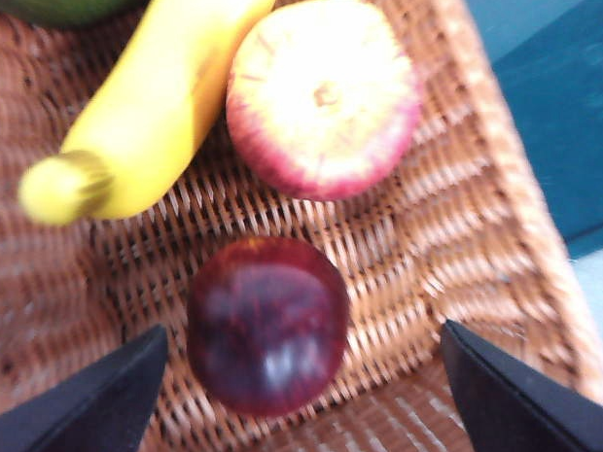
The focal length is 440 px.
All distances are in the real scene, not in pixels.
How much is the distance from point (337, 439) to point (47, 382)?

0.110 m.

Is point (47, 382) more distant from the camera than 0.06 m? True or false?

True.

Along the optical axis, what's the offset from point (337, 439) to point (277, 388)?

-0.050 m.

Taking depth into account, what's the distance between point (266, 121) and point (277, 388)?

0.081 m.

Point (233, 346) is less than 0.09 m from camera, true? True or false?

False.

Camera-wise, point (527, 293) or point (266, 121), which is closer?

Point (266, 121).

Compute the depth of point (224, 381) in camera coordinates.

0.132 m.

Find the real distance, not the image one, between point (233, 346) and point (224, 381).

0.012 m.

